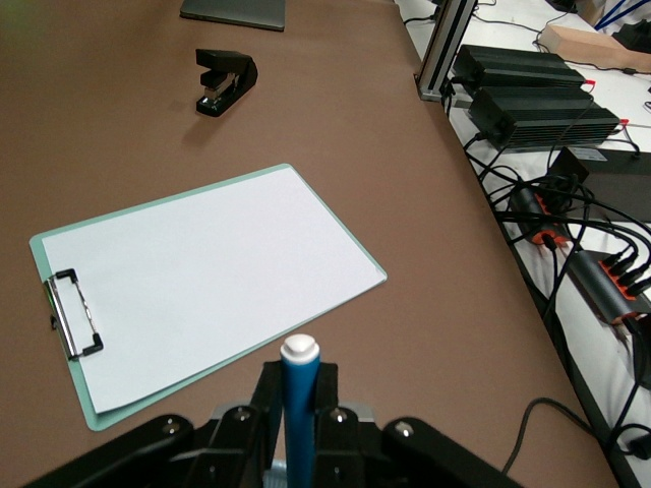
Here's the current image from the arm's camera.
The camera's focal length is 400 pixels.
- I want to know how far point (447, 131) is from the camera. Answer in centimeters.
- About 67.8 centimeters
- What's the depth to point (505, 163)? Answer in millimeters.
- About 658 millimeters
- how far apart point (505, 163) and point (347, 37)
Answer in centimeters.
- About 46.4 centimeters
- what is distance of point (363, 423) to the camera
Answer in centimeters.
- About 12.3 centimeters
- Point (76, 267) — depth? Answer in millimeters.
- About 382 millimeters
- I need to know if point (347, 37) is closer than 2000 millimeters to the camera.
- Yes
